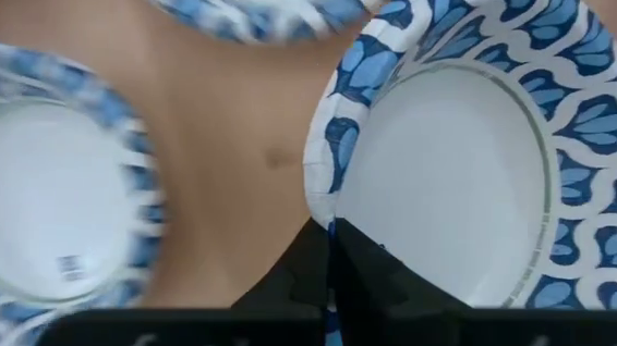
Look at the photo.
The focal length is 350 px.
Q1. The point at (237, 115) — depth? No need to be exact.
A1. Approx. 22 centimeters.

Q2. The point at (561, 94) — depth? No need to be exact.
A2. Approx. 15 centimeters.

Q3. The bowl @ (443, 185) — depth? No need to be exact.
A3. Approx. 15 centimeters.

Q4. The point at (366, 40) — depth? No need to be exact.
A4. Approx. 10 centimeters.

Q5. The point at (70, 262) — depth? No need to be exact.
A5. Approx. 21 centimeters.

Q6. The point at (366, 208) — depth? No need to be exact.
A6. Approx. 14 centimeters.

